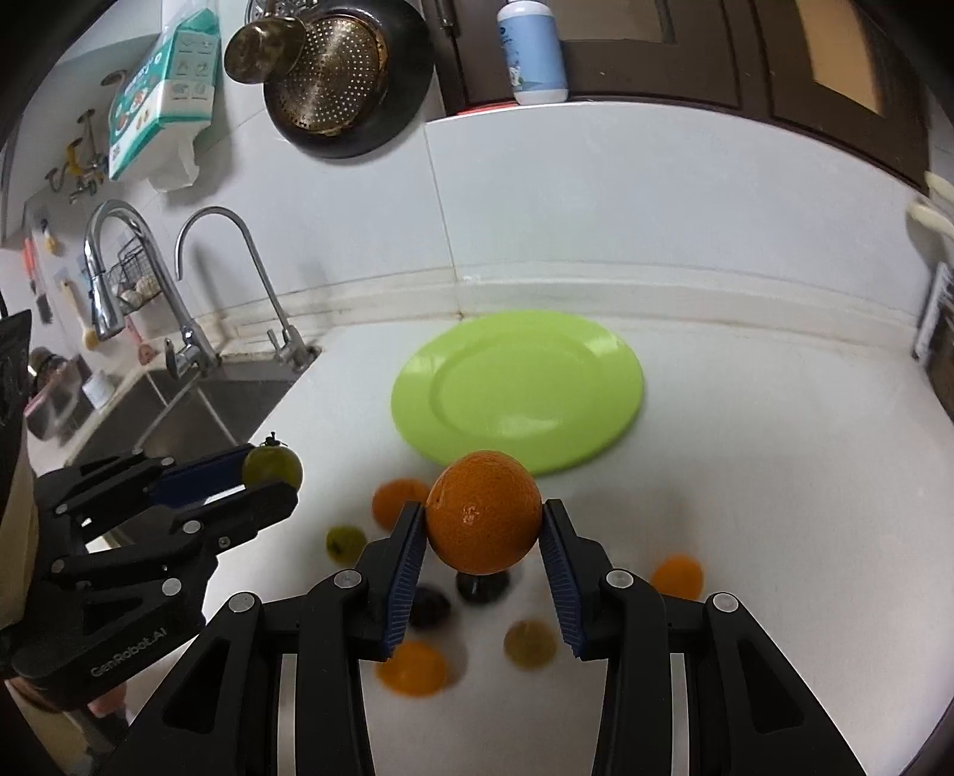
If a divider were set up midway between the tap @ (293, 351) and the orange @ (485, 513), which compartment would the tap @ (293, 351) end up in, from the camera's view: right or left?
left
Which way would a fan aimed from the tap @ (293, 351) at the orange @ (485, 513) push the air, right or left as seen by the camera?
right
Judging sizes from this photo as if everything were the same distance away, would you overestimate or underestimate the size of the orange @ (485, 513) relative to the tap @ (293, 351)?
overestimate
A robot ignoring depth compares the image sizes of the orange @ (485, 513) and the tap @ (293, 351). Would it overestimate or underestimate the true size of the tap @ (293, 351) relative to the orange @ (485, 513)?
underestimate
